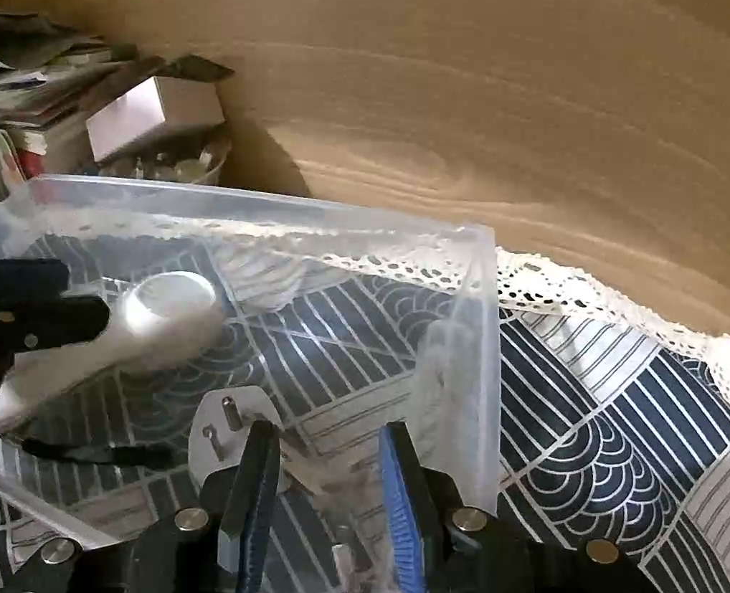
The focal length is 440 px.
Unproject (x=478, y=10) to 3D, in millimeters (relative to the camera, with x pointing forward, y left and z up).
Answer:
(211, -69, 166)

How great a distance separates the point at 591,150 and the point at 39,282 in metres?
0.306

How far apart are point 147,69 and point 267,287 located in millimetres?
173

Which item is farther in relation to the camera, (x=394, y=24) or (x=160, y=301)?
(x=394, y=24)

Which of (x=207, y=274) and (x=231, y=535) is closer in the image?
(x=231, y=535)

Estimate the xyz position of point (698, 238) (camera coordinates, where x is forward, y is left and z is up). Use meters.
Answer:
(0.243, -0.234, 0.045)

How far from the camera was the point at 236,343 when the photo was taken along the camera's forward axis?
220 mm

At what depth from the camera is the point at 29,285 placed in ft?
0.473

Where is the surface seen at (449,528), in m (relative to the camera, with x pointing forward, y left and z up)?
(0.073, -0.017, -0.043)

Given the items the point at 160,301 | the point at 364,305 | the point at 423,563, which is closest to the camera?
the point at 423,563

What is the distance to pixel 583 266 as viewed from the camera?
292mm

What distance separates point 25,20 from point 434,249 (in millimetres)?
332

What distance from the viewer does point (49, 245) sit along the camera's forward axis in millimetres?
229

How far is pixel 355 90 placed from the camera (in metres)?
0.268

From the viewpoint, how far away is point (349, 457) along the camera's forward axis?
0.180 meters

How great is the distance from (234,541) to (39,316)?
106 millimetres

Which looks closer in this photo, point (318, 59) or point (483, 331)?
point (483, 331)

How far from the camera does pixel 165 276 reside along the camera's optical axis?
0.639 ft

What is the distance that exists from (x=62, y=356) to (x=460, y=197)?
258 millimetres

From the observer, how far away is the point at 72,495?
14.6cm

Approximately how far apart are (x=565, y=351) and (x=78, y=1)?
45.7 cm

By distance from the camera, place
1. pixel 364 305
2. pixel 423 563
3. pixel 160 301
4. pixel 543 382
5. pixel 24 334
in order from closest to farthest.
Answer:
1. pixel 423 563
2. pixel 24 334
3. pixel 160 301
4. pixel 543 382
5. pixel 364 305

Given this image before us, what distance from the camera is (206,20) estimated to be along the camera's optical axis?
10.07 inches
